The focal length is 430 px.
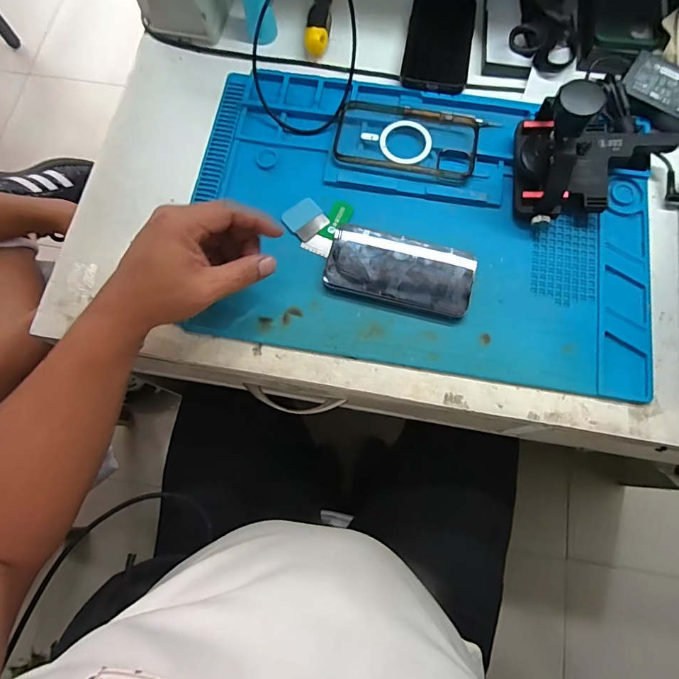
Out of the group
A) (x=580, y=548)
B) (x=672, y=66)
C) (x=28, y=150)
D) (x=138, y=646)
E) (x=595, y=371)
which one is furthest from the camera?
(x=28, y=150)

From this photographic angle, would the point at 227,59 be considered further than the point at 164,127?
Yes

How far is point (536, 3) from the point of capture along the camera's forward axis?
528mm

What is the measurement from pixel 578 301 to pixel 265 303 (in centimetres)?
31.4

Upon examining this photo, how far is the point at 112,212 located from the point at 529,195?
1.424 ft

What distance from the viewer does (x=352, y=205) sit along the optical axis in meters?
0.463

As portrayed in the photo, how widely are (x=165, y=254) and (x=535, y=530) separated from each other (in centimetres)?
108.2

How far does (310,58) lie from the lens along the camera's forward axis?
53.0cm

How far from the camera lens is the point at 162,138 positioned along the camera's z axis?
491mm

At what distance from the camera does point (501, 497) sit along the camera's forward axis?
0.582m

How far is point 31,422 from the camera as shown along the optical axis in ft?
1.083

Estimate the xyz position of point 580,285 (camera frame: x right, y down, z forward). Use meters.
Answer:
(0.245, -0.054, 0.438)

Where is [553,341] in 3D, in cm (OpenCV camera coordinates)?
(21.0, 0.2, 42.3)

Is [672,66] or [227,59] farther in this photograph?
[227,59]

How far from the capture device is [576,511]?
3.476 ft

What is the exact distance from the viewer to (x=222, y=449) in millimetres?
697

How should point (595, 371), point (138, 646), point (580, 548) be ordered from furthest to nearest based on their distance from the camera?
point (580, 548) → point (595, 371) → point (138, 646)

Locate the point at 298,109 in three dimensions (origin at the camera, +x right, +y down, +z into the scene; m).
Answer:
(-0.047, -0.262, 0.498)

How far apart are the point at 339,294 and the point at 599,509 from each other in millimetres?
1011

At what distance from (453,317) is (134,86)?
0.445 m

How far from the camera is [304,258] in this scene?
1.474 ft

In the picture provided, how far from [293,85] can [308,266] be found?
226 millimetres

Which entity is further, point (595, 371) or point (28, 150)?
point (28, 150)
